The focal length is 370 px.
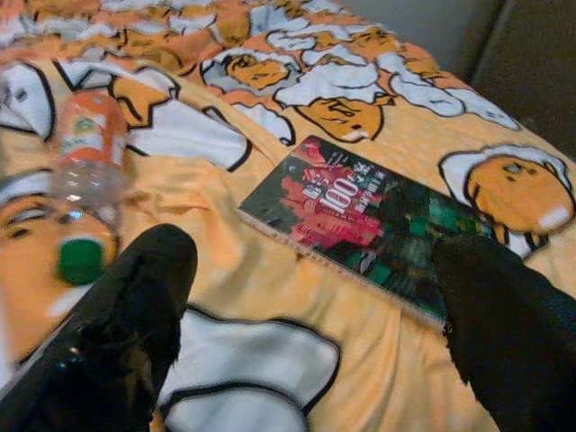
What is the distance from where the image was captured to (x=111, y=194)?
0.994ft

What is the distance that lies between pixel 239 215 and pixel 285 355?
121 mm

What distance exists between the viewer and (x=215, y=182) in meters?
0.329

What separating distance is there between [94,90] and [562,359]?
0.427 m

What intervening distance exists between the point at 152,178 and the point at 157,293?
0.267m

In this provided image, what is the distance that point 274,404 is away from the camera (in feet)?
0.655

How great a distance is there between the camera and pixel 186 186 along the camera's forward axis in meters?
0.315

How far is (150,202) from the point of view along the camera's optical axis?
301 mm

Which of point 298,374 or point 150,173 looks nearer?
point 298,374

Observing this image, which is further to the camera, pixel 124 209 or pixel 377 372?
pixel 124 209

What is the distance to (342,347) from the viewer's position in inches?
9.21

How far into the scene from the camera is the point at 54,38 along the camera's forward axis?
0.618 metres

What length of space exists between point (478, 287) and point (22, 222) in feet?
1.011

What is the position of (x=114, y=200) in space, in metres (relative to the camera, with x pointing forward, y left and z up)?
(0.304, 0.144, 0.010)

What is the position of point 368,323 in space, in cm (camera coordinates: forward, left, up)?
(24.9, -5.5, -7.6)

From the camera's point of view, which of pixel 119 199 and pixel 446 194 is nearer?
pixel 119 199

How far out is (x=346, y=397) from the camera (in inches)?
8.40
